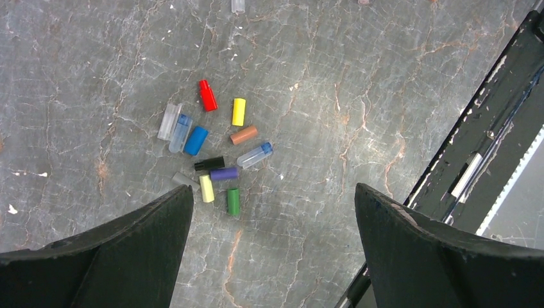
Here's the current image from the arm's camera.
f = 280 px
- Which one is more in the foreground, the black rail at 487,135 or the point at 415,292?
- The point at 415,292 is closer to the camera.
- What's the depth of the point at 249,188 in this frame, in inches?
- It's 13.0 inches away.
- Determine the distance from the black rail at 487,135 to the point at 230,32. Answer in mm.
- I get 373 millimetres.
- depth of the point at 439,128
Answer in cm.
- Approximately 37.1 centimetres.
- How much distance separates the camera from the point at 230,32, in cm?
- The depth is 31.3 centimetres.
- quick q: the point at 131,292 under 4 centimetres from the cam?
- nope
